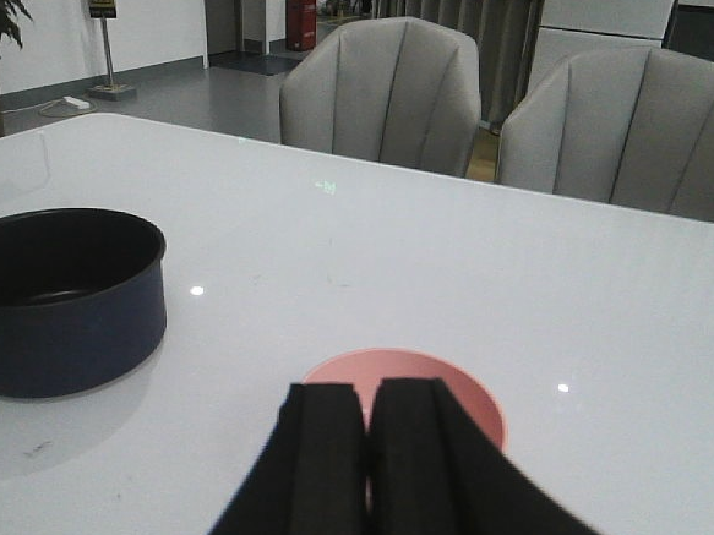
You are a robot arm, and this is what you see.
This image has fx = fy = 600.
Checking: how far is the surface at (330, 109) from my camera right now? about 57.1 inches
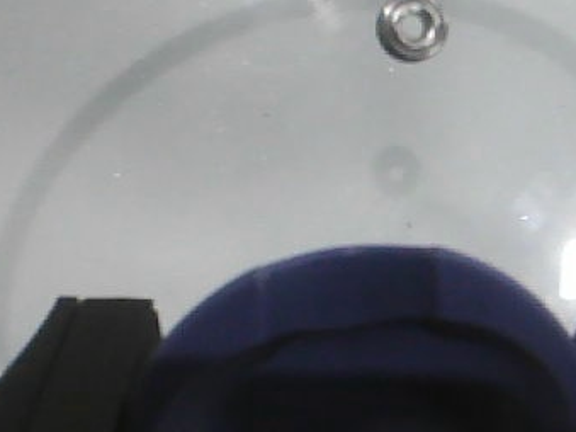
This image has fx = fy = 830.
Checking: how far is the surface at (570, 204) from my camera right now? about 7.4 inches
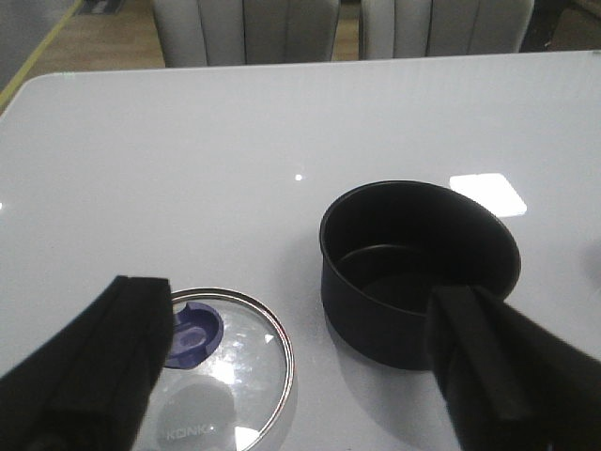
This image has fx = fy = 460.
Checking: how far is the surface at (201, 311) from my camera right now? about 14.9 inches
